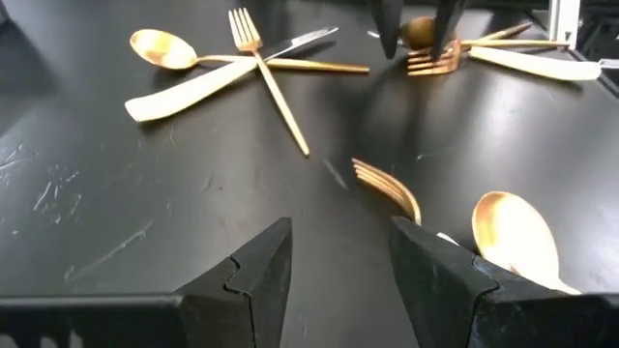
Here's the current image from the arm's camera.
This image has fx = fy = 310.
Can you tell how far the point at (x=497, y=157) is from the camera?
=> 21.8 centimetres
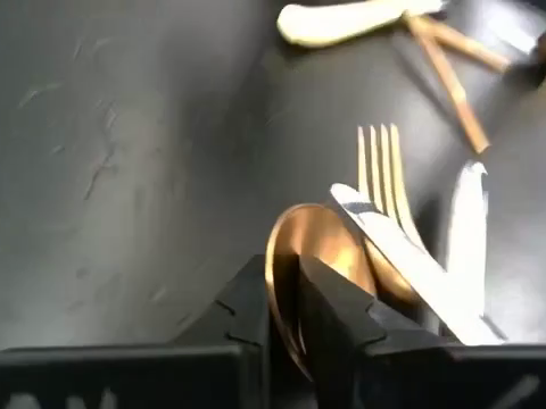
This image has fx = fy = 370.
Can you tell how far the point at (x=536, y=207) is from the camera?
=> 18.2 centimetres
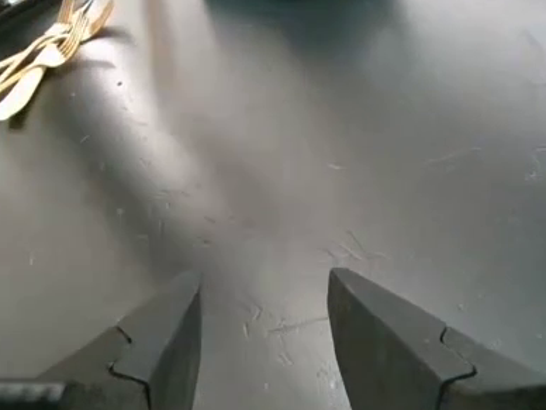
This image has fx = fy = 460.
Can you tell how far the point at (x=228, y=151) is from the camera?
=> 29.1 centimetres
